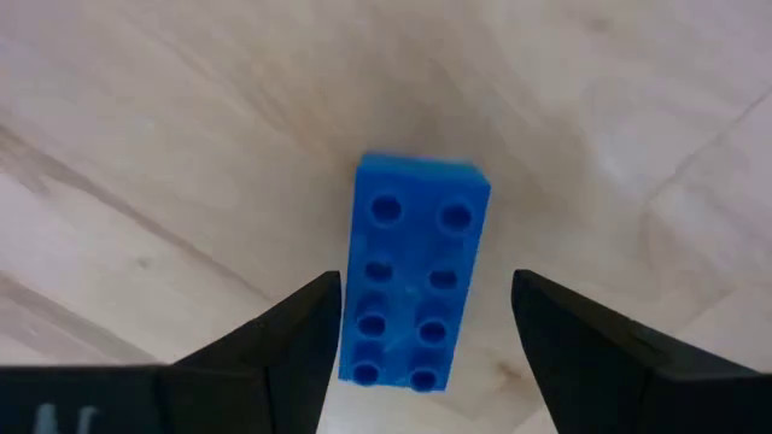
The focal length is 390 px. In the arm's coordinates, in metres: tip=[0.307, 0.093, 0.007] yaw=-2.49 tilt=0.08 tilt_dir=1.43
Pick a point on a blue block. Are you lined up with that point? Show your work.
Blue block: pixel (416, 291)
Going straight down, the gripper lands at: (425, 285)
Gap right in the image ≈ -0.003 m
Gap up in the image ≈ 0.003 m
Image right, in the arm's axes = (cos(yaw), sin(yaw)) = (cos(-2.49), sin(-2.49)) = (-0.795, -0.606)
Image up, in the arm's axes = (-sin(yaw), cos(yaw)) = (0.606, -0.795)
Move = gap right × image right + gap up × image up = -0.003 × (-0.795, -0.606) + 0.003 × (0.606, -0.795) = (0.004, -0.001) m
New position = tip + move = (0.307, 0.093) + (0.004, -0.001) = (0.311, 0.092) m
Length of the move = √(0.004² + (-0.001)²) = 0.004 m
Lined up (within 0.02 m)? 0.004 < 0.02, so yes
